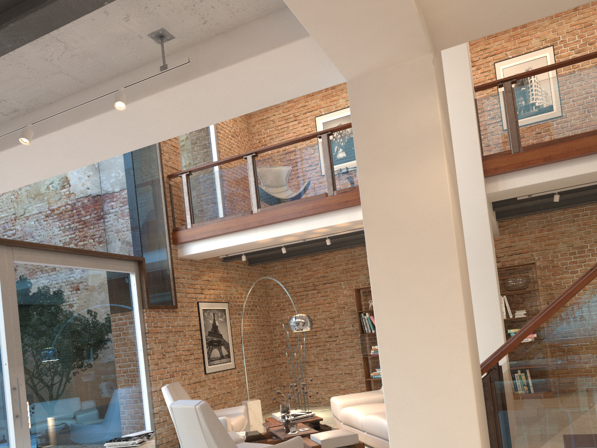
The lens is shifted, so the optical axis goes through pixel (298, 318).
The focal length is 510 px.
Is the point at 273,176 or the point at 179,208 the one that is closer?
the point at 273,176

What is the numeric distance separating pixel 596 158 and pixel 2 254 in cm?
643

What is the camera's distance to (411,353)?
8.40ft

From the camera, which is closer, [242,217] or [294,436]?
[294,436]

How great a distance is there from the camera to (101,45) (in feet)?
8.59

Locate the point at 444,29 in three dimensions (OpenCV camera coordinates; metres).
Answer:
(0.72, -1.43, 2.51)

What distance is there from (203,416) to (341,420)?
3.06 metres

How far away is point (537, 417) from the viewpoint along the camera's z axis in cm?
278

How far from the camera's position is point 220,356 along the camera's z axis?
8.59 meters

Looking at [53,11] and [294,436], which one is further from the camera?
[294,436]

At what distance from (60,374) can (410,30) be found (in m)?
5.15

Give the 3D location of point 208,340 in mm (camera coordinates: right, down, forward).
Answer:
(-1478, 354, 8340)

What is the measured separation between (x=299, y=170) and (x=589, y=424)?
5267mm

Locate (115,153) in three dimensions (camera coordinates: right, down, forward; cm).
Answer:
(-129, -117, 359)

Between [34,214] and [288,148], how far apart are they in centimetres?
544

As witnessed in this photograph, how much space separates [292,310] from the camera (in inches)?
405

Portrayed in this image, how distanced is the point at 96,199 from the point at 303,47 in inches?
220

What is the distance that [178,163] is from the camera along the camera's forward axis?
26.9 ft

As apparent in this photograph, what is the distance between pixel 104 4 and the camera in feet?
6.92

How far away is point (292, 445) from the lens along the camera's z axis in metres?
4.55

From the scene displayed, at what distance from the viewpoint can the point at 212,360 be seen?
27.5 ft

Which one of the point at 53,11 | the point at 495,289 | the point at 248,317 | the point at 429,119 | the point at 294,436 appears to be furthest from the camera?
the point at 248,317

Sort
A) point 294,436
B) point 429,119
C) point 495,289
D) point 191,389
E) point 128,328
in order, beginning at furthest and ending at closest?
1. point 191,389
2. point 128,328
3. point 495,289
4. point 294,436
5. point 429,119
